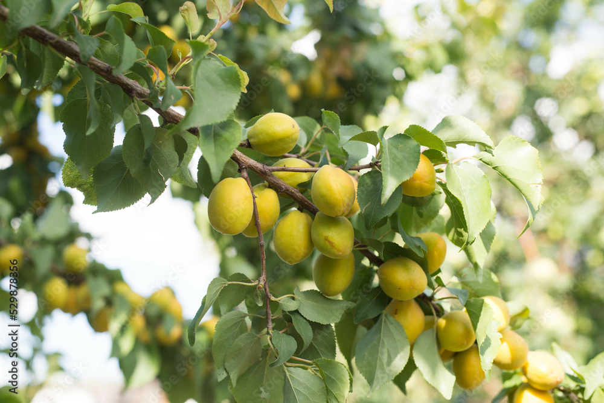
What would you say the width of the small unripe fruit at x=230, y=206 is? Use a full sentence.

The small unripe fruit at x=230, y=206 is roughly 3.2 cm across.

